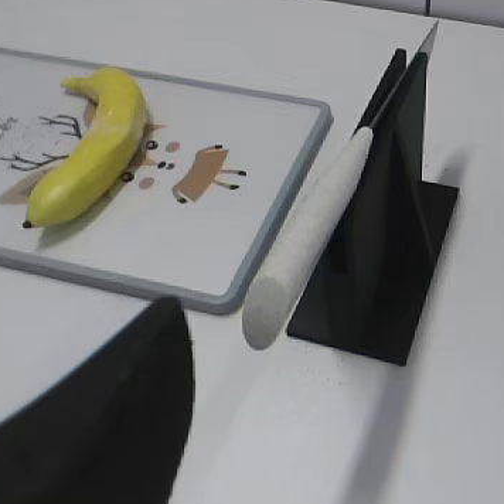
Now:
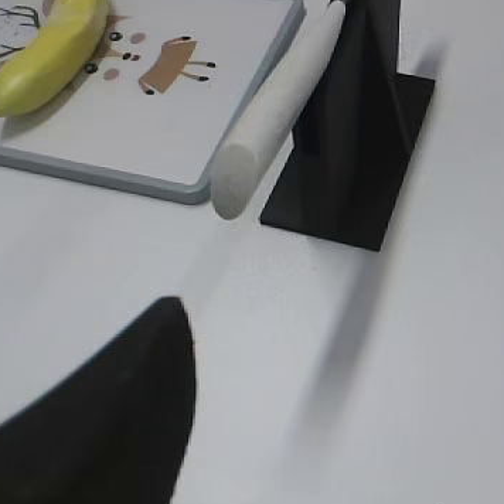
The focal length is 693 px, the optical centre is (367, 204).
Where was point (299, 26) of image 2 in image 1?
[326, 135]
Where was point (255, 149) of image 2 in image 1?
[286, 281]
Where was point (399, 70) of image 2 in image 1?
[423, 179]
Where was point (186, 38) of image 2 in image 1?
[218, 147]
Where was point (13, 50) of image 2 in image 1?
[54, 158]
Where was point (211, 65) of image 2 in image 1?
[242, 174]
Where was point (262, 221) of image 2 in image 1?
[289, 333]
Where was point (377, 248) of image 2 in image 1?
[403, 362]
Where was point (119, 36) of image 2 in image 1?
[155, 144]
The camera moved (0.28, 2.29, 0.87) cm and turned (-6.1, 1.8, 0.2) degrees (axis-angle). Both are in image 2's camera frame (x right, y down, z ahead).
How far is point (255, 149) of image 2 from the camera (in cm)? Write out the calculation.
In image 1: (286, 281)
Lens distortion: small
With the camera's turn undone = (286, 281) rotated by (6.1, -1.8, -0.2) degrees = (265, 207)
Parallax in y = 207 - 149 = 58 px
Pixels from centre = 207 - 204 = 3 px
Depth = (focal length * move down - pixels from centre * move ahead) / parallax = (693 * 2.29 - 3 * 0.87) / 58 = (1586.97 - 2.61) / 58 = 1584.36 / 58 = 27.3 cm
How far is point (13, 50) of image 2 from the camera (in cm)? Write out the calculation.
In image 1: (54, 158)
Lens distortion: small
With the camera's turn undone = (54, 158) rotated by (6.1, -1.8, -0.2) degrees = (23, 83)
Parallax in y = 83 - 50 = 33 px
Pixels from centre = 83 - 204 = -121 px
Depth = (focal length * move down - pixels from centre * move ahead) / parallax = (693 * 2.29 - (-121) * 0.87) / 33 = (1586.97 - (-105.27)) / 33 = 1692.24 / 33 = 51.3 cm
